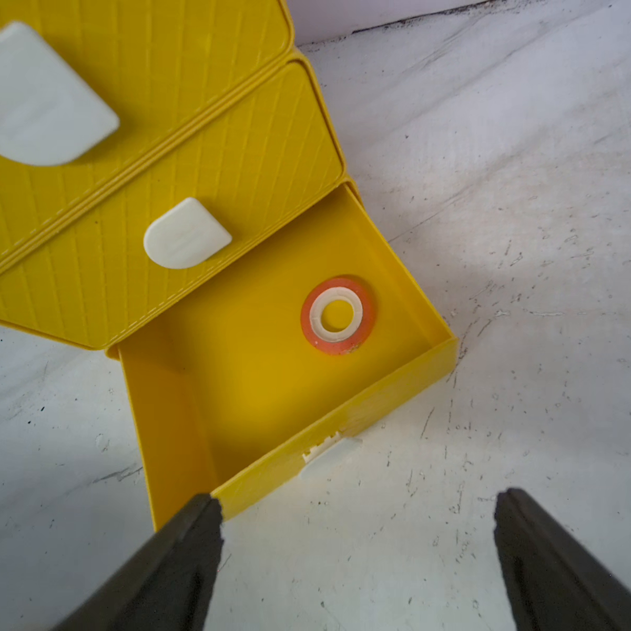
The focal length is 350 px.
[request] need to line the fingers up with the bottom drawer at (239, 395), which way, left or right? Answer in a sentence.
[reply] Relative to my fingers, the bottom drawer at (239, 395) is on my left.
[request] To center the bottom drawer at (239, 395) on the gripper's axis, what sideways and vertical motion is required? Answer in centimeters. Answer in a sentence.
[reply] Aligning the claw with the bottom drawer at (239, 395) in the gripper frame takes 8.7 centimeters to the left and 8.5 centimeters down.
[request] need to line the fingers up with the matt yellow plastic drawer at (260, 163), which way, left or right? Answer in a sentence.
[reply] Relative to my fingers, the matt yellow plastic drawer at (260, 163) is on my left.
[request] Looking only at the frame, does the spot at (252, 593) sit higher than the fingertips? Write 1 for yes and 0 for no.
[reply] 0.
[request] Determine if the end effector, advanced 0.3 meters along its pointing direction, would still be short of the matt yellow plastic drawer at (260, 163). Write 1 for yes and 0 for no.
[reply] 0
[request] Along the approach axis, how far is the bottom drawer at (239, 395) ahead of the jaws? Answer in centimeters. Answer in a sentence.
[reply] The forward offset of the bottom drawer at (239, 395) from the gripper's fingertips along the approach axis is 14.6 centimeters.
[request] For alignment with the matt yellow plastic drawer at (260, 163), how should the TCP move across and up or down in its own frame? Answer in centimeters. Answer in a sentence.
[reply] Aligning the claw with the matt yellow plastic drawer at (260, 163) in the gripper's own frame takes 4.9 centimeters to the left and 6.9 centimeters up.
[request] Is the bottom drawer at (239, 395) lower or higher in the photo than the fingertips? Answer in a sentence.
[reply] The bottom drawer at (239, 395) is higher in the photo.
